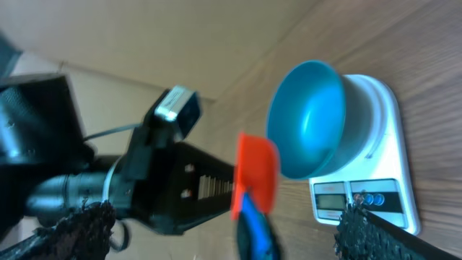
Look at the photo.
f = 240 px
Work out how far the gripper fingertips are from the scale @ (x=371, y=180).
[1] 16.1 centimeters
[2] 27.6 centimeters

2

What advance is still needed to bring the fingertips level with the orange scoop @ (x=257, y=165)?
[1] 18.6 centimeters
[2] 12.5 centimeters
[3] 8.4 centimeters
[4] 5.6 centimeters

4

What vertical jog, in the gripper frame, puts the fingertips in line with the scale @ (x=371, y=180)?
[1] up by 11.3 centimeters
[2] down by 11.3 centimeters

2

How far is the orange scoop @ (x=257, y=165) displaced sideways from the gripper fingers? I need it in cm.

right by 1.8 centimeters

